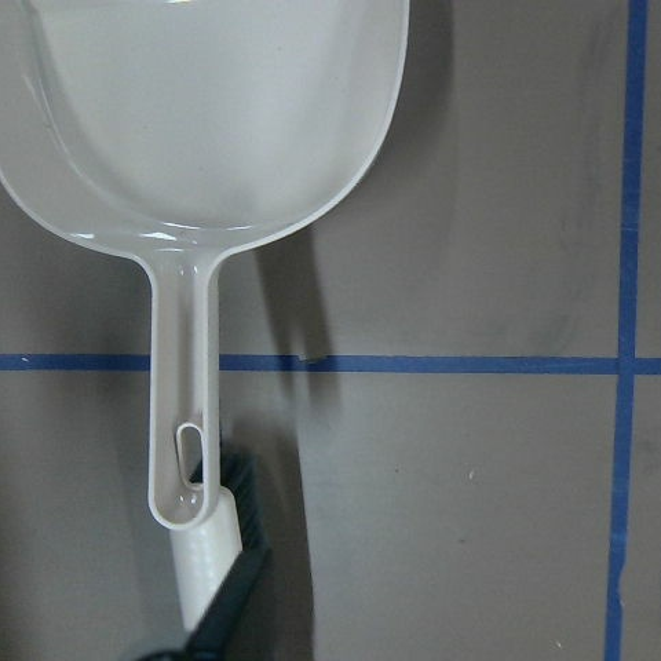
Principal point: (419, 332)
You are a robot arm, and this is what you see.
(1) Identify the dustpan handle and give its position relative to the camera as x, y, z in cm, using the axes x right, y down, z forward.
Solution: (-11.4, -2.4, 31.1)
